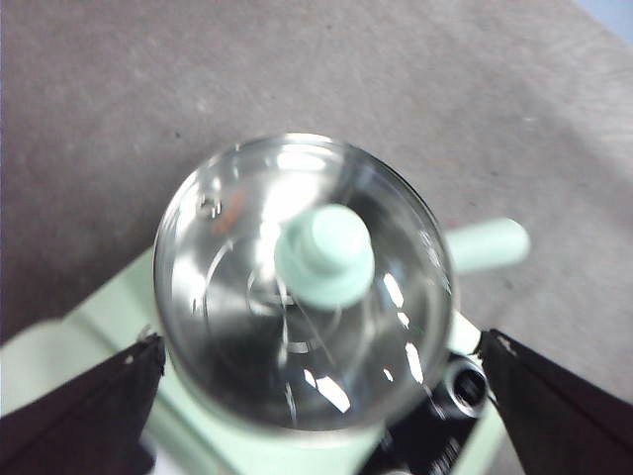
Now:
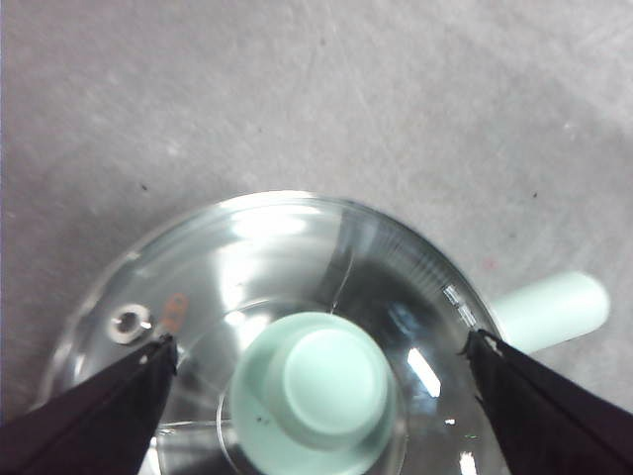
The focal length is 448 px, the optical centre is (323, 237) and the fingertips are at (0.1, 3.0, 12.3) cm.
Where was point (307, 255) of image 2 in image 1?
[318, 187]
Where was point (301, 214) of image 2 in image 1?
[318, 153]
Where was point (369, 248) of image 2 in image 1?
[363, 184]
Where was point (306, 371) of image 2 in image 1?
[325, 227]
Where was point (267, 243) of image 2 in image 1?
[292, 174]
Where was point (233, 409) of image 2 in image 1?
[274, 256]
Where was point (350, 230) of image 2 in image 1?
[350, 169]
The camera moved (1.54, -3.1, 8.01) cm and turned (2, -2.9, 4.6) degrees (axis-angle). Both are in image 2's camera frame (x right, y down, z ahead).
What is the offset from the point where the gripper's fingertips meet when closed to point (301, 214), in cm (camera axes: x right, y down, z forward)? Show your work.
In image 1: (318, 153)
Lens distortion: small
Corrected for the turn = (318, 153) rotated by (-2, 2.9, -4.6) degrees = (335, 169)
Disparity in y = 169 - 214 = -45 px
Pixels from centre = 169 - 237 = -68 px
Depth = (focal length · move down - pixels from centre · move ahead) / disparity = (448 · (-3.1) - (-68) · 8.01) / (-45) = (-1388.8 - (-544.68)) / (-45) = -844.12 / (-45) = 18.8 cm
Right of the camera = (x - centre x) · depth / focal length = (301 - 323) · 18.8 / 448 = -0.9 cm
Down from the camera = (y - centre y) · depth / focal length = (214 - 237) · 18.8 / 448 = -1.0 cm
From the fingertips = (right, down, depth) - fingertips = (-0.9, -1.0, 18.8) - (0.1, 3.0, 12.3) = (-1.0, -4.0, 6.5) cm
Between the fingers? no
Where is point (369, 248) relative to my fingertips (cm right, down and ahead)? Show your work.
In image 1: (363, 184)
Lens distortion: small
Corrected for the turn = (363, 184) rotated by (-2, 2.9, -4.6) degrees = (382, 196)
Disparity in y = 196 - 248 = -52 px
Pixels from centre = 196 - 237 = -41 px
Depth = (focal length · move down - pixels from centre · move ahead) / disparity = (448 · (-3.1) - (-41) · 8.01) / (-52) = (-1388.8 - (-328.41)) / (-52) = -1060.39 / (-52) = 20.4 cm
Right of the camera = (x - centre x) · depth / focal length = (369 - 323) · 20.4 / 448 = 2.1 cm
Down from the camera = (y - centre y) · depth / focal length = (248 - 237) · 20.4 / 448 = 0.5 cm
From the fingertips = (right, down, depth) - fingertips = (2.1, 0.5, 20.4) - (0.1, 3.0, 12.3) = (2.0, -2.5, 8.1) cm
Between the fingers? no
